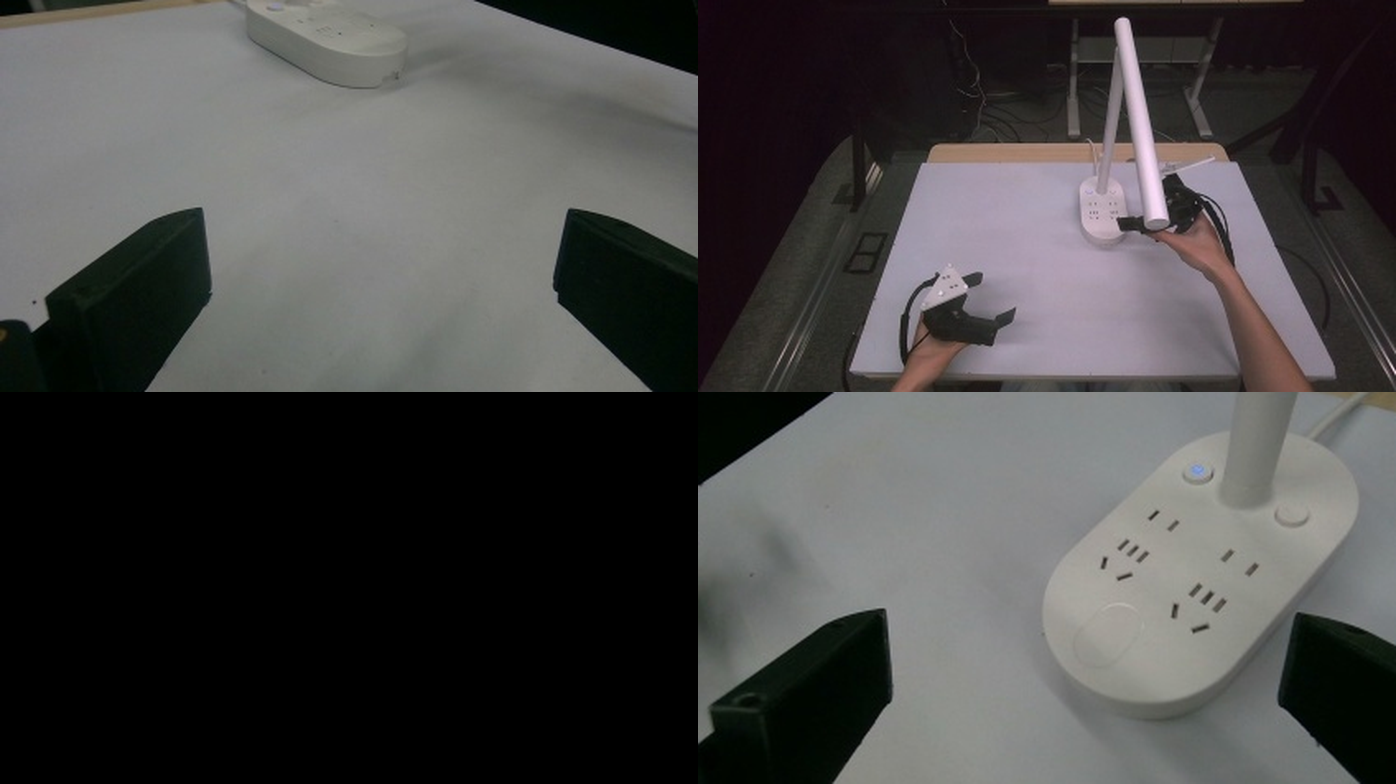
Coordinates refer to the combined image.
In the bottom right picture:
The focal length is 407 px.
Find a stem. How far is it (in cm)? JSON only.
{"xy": [1260, 432], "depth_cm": 16.5}
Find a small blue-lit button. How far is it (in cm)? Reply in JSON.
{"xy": [1197, 471], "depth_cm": 21.8}
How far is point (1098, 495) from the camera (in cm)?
27.1
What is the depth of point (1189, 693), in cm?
16.6
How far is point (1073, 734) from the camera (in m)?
0.199
